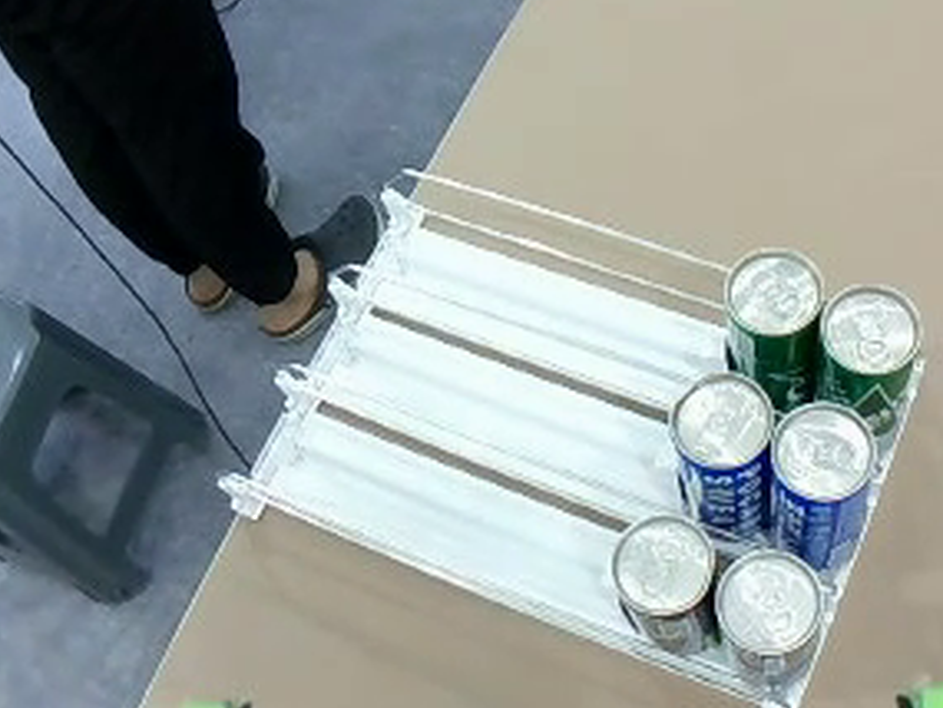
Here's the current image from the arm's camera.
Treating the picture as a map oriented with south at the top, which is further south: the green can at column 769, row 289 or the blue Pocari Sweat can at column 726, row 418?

The green can

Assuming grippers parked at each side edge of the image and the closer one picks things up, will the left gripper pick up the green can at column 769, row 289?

No

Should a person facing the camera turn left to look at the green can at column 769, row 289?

Yes

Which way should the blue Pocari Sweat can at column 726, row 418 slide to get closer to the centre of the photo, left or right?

Left

